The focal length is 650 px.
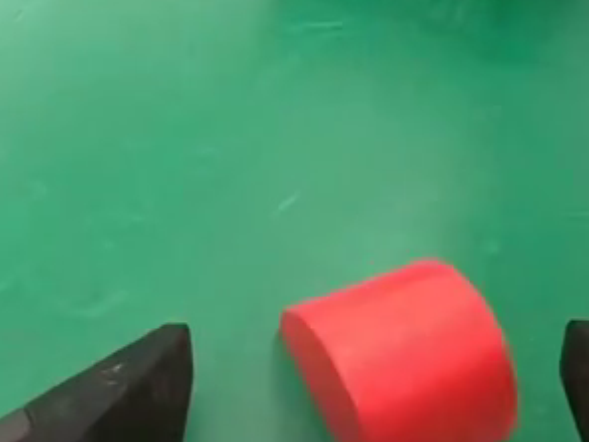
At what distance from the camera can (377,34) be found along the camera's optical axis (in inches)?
7.50

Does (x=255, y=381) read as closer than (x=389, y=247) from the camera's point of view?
Yes

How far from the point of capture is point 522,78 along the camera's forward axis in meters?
0.185

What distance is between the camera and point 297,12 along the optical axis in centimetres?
19.4

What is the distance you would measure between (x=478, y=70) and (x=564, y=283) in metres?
0.073

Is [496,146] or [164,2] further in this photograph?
[164,2]

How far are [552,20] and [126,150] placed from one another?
0.140 m

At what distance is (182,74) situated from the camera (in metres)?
0.172

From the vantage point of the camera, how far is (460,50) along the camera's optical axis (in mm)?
190

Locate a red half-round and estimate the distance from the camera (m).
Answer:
[402, 373], 0.102 m

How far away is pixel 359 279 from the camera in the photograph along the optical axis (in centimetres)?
13.5

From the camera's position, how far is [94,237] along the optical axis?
0.136 meters

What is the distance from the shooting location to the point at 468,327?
0.107m

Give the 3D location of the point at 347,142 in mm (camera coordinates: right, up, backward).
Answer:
(13, 19, -161)

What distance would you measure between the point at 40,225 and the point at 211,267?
0.037 meters

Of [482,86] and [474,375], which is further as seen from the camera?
[482,86]

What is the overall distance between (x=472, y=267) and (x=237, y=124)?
0.067 metres

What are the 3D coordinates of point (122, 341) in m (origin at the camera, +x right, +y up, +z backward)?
(-0.032, -0.023, -0.122)
